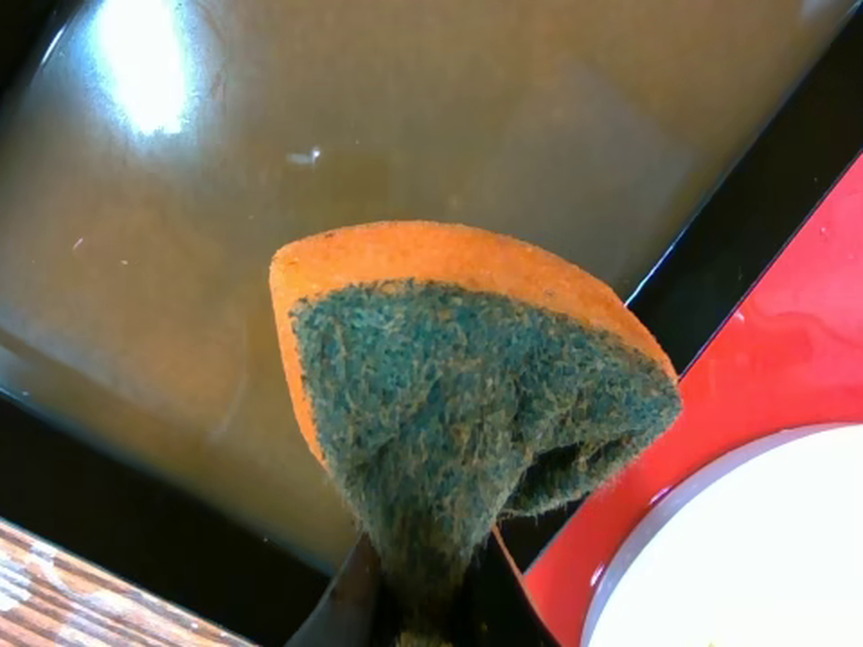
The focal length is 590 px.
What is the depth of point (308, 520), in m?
0.184
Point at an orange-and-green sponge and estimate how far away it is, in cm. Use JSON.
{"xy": [464, 389], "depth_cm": 6.9}
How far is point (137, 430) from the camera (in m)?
0.170
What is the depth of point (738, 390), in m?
0.200
